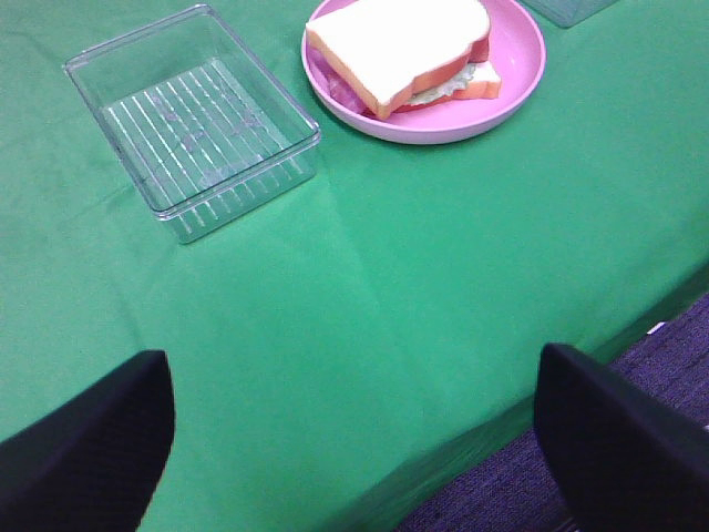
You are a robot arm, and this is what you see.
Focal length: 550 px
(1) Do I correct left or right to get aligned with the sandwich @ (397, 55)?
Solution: Right
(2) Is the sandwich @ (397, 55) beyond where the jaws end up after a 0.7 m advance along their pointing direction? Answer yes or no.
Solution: No
